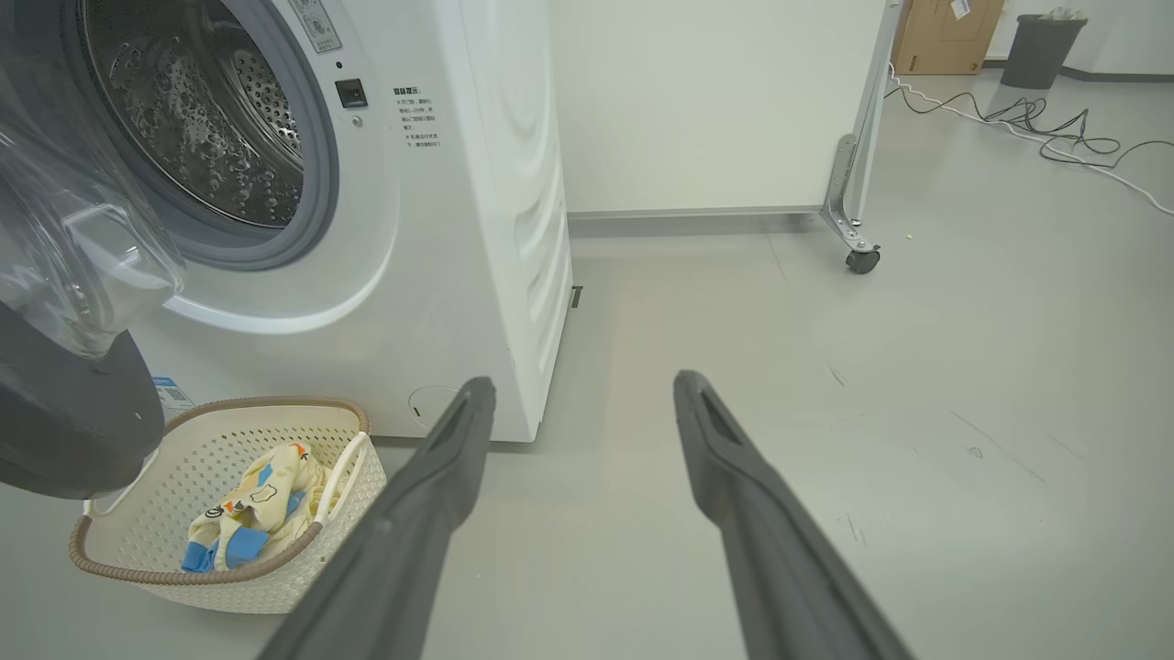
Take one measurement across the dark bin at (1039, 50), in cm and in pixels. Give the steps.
True span ≈ 23.9 cm
Endpoints: (1012, 43), (1065, 57)
Span in the image = √((1065 - 1012)² + (57 - 43)²) = 55 px
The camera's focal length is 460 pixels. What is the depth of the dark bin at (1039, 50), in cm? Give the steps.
Depth = focal length × true span / span in the image = 460 × 23.9 / 55 = 199.9 cm
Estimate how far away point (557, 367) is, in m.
0.774
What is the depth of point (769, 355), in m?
0.758
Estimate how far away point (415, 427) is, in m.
0.618
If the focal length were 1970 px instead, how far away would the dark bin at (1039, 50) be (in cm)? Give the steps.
Depth = focal length × true span / span in the image = 1970 × 23.9 / 55 = 856.1 cm
